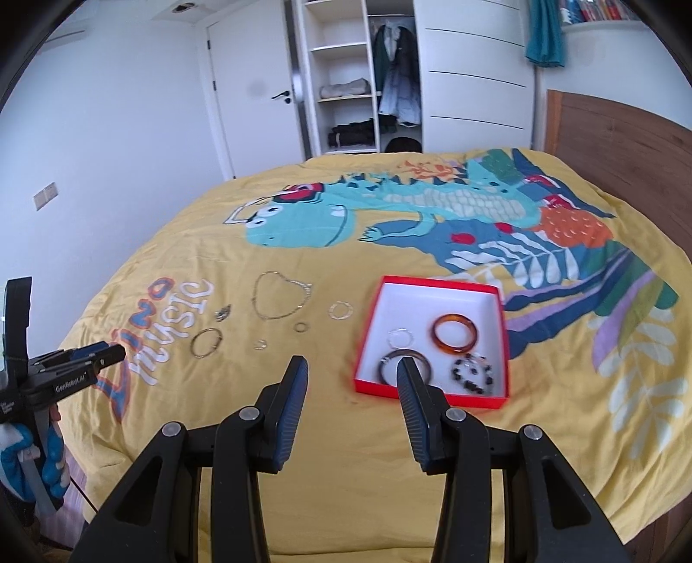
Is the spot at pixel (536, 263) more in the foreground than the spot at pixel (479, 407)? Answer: No
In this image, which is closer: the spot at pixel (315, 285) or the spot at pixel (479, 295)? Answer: The spot at pixel (479, 295)
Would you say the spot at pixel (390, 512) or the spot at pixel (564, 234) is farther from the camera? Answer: The spot at pixel (564, 234)
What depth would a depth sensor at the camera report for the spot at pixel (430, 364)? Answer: Roughly 36.4 centimeters
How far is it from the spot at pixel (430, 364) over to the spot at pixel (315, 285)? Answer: Roughly 26.8 centimeters
